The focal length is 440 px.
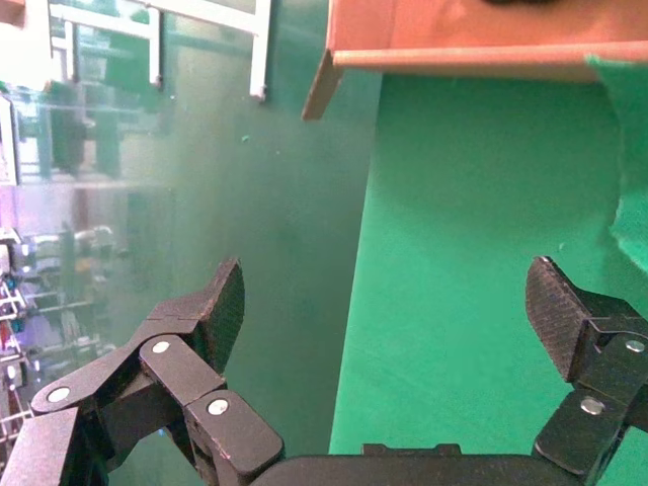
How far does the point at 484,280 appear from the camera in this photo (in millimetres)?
271

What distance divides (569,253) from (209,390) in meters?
0.212

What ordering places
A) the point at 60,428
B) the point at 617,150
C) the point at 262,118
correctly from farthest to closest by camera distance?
1. the point at 262,118
2. the point at 617,150
3. the point at 60,428

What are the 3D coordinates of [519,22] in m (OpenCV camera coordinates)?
(0.105, -0.118, 0.228)

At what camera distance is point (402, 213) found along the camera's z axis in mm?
311

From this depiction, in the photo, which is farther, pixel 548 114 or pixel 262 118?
pixel 262 118

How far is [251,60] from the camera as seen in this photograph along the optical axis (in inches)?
62.83

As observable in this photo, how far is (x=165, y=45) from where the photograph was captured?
2.003 meters

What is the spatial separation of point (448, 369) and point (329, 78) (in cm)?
21.2

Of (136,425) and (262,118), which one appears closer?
(136,425)

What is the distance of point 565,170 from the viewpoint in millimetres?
226

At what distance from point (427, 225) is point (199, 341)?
0.681ft

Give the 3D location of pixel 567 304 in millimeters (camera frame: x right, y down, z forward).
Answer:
(71, 18, 122)

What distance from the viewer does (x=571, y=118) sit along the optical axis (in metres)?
0.221

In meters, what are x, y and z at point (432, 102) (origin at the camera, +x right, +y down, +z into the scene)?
(0.070, -0.090, 0.279)

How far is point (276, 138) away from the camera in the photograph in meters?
1.561

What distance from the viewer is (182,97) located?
1.971 metres

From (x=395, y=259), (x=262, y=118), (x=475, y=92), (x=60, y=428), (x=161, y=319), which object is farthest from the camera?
(x=262, y=118)

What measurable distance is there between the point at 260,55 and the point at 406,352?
4.681 ft

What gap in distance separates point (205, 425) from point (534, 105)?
231 millimetres

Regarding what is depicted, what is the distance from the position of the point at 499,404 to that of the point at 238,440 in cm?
24.5

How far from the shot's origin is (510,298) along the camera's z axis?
10.24 inches

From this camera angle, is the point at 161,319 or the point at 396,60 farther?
the point at 396,60
